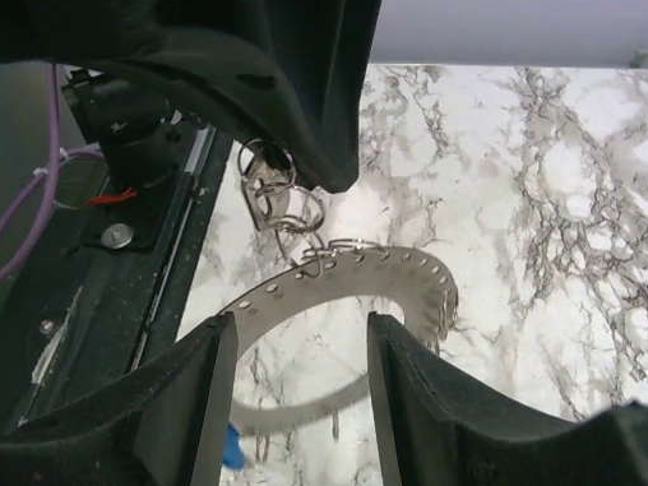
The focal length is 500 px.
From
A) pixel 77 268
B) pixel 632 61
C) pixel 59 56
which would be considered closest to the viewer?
pixel 59 56

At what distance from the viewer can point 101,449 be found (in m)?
0.060

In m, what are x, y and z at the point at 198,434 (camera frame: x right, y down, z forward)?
(-0.027, 0.040, 0.104)

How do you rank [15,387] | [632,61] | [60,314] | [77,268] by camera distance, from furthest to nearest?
[632,61] → [77,268] → [60,314] → [15,387]

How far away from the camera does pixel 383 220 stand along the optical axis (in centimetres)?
47.4

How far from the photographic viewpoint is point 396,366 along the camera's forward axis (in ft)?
0.332

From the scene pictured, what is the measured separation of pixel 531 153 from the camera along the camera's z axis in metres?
0.531

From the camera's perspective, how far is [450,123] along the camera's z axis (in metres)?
0.568

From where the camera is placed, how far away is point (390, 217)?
0.476m

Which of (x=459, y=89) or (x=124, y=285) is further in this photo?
(x=459, y=89)

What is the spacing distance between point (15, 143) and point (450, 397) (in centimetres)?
62.0

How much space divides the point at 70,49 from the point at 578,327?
41.0 centimetres

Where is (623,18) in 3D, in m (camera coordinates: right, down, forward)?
(0.381, -0.286, 0.645)

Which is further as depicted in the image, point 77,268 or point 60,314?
point 77,268

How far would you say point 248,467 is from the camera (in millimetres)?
329

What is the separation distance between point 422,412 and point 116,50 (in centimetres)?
6.9

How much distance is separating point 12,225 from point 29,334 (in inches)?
5.42

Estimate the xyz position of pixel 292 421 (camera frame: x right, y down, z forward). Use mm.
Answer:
(-22, 126, 348)

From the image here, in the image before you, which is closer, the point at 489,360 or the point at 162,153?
the point at 489,360

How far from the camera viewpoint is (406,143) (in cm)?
54.8

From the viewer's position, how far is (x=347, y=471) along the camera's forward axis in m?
0.326

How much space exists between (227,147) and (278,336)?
24.9 cm

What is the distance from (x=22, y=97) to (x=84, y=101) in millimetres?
299
